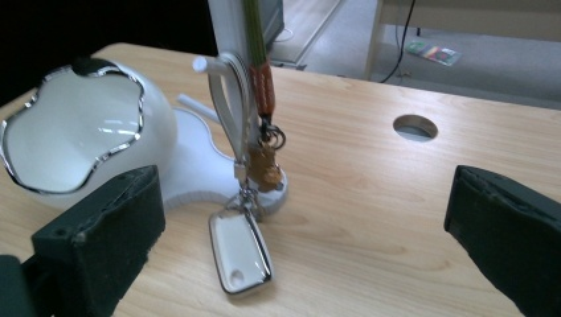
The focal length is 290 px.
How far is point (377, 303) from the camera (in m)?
0.207
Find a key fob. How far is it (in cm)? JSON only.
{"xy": [242, 259], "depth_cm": 21.4}
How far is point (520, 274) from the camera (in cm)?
6.4
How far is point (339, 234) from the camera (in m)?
0.247
